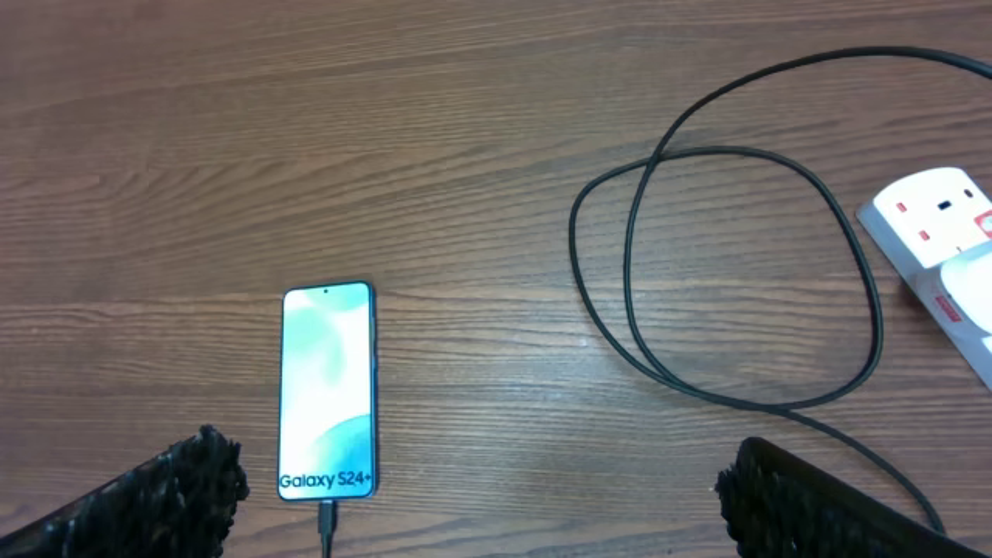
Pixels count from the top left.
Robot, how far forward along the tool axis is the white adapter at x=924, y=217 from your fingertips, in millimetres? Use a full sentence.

Measured along the approach axis, the fingertips are short of the white adapter at x=924, y=217 by 241 mm.

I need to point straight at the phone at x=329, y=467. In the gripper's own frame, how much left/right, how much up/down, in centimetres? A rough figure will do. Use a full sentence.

In gripper coordinates, pointing the fingers straight at the phone at x=329, y=467 calls for a shift of 12 cm left and 20 cm down.

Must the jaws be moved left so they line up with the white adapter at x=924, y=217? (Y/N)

N

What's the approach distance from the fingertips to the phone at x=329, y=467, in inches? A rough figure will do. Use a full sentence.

The along-axis distance from the fingertips to the phone at x=329, y=467 works out to 8 in.

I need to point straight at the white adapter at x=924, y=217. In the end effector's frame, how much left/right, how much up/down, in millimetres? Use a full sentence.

Aligning the claw with the white adapter at x=924, y=217 in the gripper's own frame takes 280 mm right and 28 mm down.

